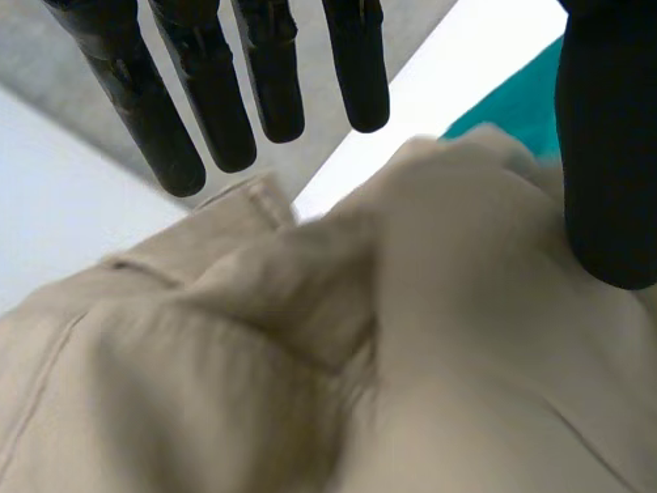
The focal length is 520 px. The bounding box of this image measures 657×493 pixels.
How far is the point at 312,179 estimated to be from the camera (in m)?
0.700

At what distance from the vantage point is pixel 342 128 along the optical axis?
2.238 ft

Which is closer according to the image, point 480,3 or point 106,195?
point 480,3

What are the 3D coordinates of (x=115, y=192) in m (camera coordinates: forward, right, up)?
(0.647, -0.262, 0.066)

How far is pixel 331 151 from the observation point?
69.1 cm

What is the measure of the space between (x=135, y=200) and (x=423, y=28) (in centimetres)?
42.1

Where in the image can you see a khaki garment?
(326, 432)

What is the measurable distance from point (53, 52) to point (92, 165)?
13.2 centimetres

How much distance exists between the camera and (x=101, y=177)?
0.642m

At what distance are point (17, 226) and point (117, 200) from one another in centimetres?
11.0

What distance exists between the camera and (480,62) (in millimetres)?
456

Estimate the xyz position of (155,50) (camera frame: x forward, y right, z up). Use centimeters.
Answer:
(61.6, -20.4, 23.2)

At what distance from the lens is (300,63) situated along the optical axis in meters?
0.644

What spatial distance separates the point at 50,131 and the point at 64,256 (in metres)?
0.151

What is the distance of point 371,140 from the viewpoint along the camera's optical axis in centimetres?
58.6

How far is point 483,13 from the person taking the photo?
0.527 m
